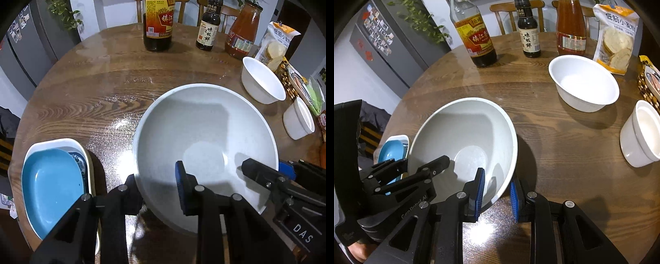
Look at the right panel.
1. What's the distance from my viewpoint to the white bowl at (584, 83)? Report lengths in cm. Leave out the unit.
16.8
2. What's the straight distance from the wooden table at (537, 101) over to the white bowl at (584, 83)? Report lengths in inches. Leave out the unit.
4.0
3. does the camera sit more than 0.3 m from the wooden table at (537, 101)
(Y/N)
N
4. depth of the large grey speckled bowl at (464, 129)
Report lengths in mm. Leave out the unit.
178
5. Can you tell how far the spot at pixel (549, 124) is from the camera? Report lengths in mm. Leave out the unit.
167
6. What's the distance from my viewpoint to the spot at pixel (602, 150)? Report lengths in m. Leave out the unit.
0.127
